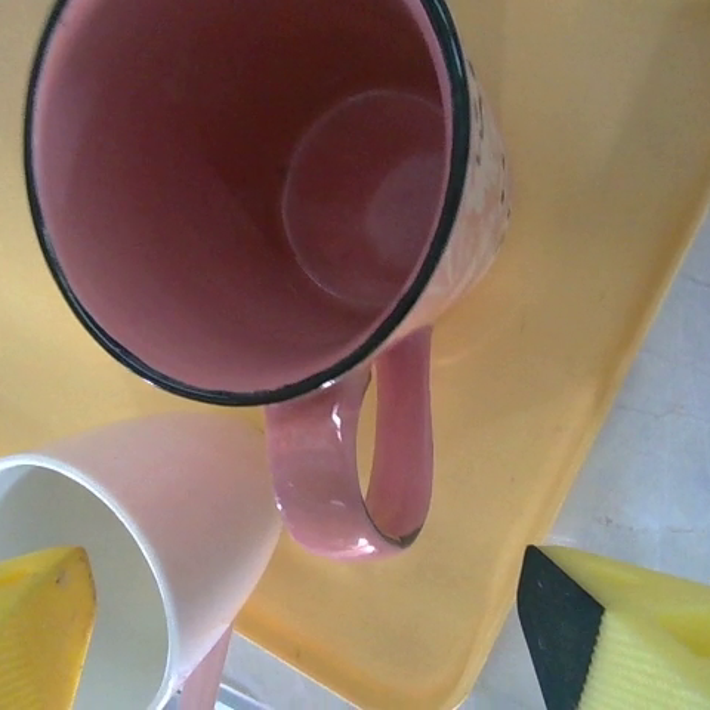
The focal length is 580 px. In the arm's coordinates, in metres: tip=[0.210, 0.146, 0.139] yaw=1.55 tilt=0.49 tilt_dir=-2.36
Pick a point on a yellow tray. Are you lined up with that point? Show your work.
Yellow tray: pixel (627, 99)
Going straight down, the gripper lands at: (341, 531)
Error right in the image ≈ 0.057 m
Error up in the image ≈ 0.100 m
Image right, in the arm's axes = (cos(yaw), sin(yaw)) = (cos(1.55), sin(1.55)) = (0.021, 1.000)
Image up, in the arm's axes = (-sin(yaw), cos(yaw)) = (-1.000, 0.021)
Move = error right * image right + error up * image up = 0.057 * (0.021, 1.000) + 0.100 * (-1.000, 0.021) = (-0.099, 0.059) m
New position = tip + move = (0.210, 0.146) + (-0.099, 0.059) = (0.111, 0.205) m
Length of the move = sqrt((-0.099)^2 + 0.059^2) = 0.115 m
Lined up (within 0.02 m)? 0.115 >= 0.02, so no
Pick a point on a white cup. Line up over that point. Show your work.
White cup: pixel (164, 496)
Going straight down, the gripper lands at: (341, 531)
Error right in the image ≈ -0.057 m
Error up in the image ≈ -0.008 m (as if seen from straight overhead; perspective puts the point's pixel above the landing spot)
Image right, in the arm's axes = (cos(yaw), sin(yaw)) = (cos(1.55), sin(1.55)) = (0.021, 1.000)
Image up, in the arm's axes = (-sin(yaw), cos(yaw)) = (-1.000, 0.021)
Move = error right * image right + error up * image up = -0.057 * (0.021, 1.000) + (-0.008) * (-1.000, 0.021) = (0.007, -0.057) m
New position = tip + move = (0.210, 0.146) + (0.007, -0.057) = (0.217, 0.089) m
Length of the move = sqrt(0.007^2 + (-0.057)^2) = 0.057 m
Lined up already (within 0.02 m)? 0.057 >= 0.02, so no
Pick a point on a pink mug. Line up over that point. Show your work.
Pink mug: pixel (269, 181)
Going straight down, the gripper lands at: (341, 531)
Error right in the image ≈ -0.054 m
Error up in the image ≈ 0.083 m
Image right, in the arm's axes = (cos(yaw), sin(yaw)) = (cos(1.55), sin(1.55)) = (0.021, 1.000)
Image up, in the arm's axes = (-sin(yaw), cos(yaw)) = (-1.000, 0.021)
Move = error right * image right + error up * image up = -0.054 * (0.021, 1.000) + 0.083 * (-1.000, 0.021) = (-0.084, -0.052) m
New position = tip + move = (0.210, 0.146) + (-0.084, -0.052) = (0.126, 0.094) m
Length of the move = sqrt((-0.084)^2 + (-0.052)^2) = 0.099 m
Lined up already (within 0.02 m)? 0.099 >= 0.02, so no
